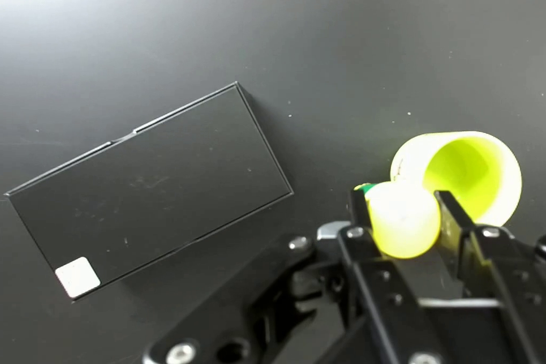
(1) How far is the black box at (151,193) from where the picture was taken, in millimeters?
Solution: 313 millimeters
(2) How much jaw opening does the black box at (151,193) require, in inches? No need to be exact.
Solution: 4 inches
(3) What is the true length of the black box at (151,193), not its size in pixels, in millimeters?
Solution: 197 millimeters
